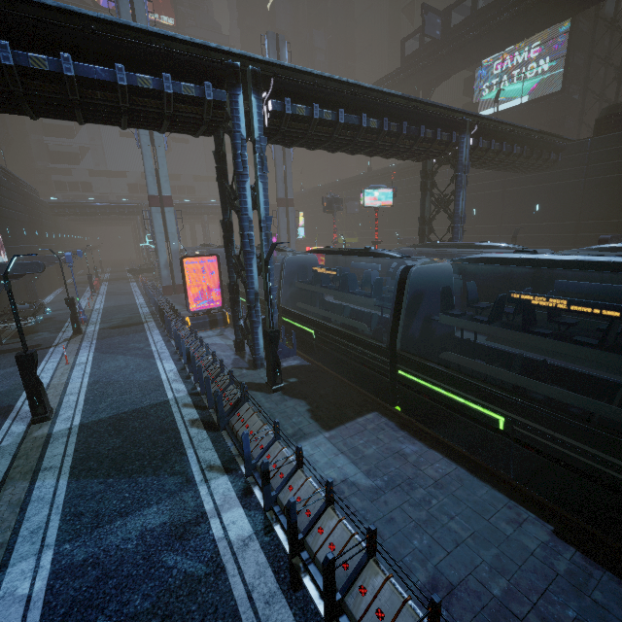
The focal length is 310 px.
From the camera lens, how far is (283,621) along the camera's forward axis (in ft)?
16.1

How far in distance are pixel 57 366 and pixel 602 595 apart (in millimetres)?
20392

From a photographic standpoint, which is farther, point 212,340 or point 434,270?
point 212,340

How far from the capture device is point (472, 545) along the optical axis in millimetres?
5961

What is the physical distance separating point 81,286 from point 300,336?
141ft

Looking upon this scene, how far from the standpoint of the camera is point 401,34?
5244 centimetres

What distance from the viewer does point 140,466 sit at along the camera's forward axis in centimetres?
841

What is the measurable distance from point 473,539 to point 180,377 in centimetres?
1185

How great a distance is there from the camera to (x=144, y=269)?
1818 inches

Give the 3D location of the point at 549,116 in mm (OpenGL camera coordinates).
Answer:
(25941, 21186, -33812)

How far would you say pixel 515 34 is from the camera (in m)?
29.2

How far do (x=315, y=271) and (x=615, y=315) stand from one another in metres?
9.79

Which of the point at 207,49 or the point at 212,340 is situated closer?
the point at 207,49

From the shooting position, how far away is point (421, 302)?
32.1 feet

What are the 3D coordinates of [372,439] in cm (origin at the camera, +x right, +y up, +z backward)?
(180, -377, -909)

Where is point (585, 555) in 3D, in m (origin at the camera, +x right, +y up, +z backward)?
(5.03, -4.48, -5.70)

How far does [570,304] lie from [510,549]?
477cm

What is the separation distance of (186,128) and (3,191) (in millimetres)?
26985

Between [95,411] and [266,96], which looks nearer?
[95,411]

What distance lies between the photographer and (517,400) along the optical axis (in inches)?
269

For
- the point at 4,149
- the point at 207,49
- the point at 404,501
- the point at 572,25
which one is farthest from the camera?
the point at 4,149

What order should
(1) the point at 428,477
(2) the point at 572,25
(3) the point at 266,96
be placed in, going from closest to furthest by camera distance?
1. (1) the point at 428,477
2. (3) the point at 266,96
3. (2) the point at 572,25

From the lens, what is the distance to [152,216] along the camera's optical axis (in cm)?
3111
